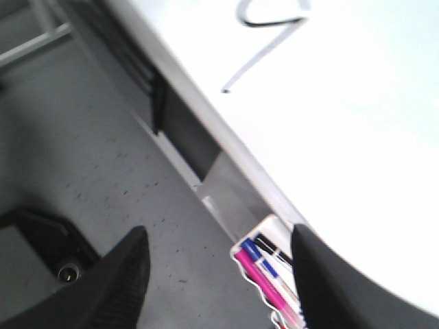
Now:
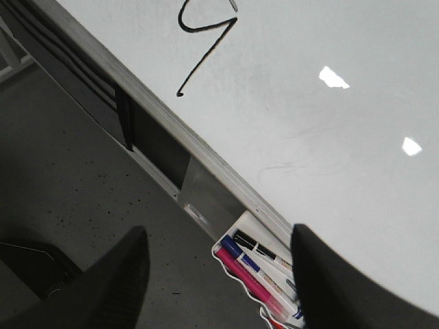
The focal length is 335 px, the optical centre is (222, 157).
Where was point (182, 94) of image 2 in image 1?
[227, 91]
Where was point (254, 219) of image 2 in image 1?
[279, 224]
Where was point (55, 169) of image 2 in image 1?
[77, 143]
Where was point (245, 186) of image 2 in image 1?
[282, 194]
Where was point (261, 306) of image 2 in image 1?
[274, 312]
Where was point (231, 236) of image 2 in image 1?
[252, 238]
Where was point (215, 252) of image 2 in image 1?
[235, 253]
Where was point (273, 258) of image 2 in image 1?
hidden
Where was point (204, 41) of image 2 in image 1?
[261, 38]
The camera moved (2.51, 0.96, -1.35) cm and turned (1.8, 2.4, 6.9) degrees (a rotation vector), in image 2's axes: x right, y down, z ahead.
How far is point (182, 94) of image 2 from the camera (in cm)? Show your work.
Match in image 1: (227, 91)
Lens distortion: small
Corrected for the turn = (227, 91) rotated by (-1.8, -2.4, -6.9) degrees = (206, 103)
Disparity in x = 206 - 182 = 24 px
Pixels from centre = 206 - 222 = -16 px
Depth = (focal length × move right - pixels from centre × move ahead) / disparity = (335 × 2.51 - (-16) × (-1.35)) / 24 = (840.85 - 21.6) / 24 = 819.25 / 24 = 34.1 cm
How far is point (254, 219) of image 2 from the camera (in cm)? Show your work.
Match in image 1: (279, 224)
Lens distortion: small
Corrected for the turn = (279, 224) rotated by (-1.8, -2.4, -6.9) degrees = (273, 228)
Disparity in x = 273 - 254 = 19 px
Pixels from centre = 273 - 222 = 51 px
Depth = (focal length × move right - pixels from centre × move ahead) / disparity = (335 × 2.51 - 51 × (-1.35)) / 19 = (840.85 - (-68.85)) / 19 = 909.7 / 19 = 47.9 cm
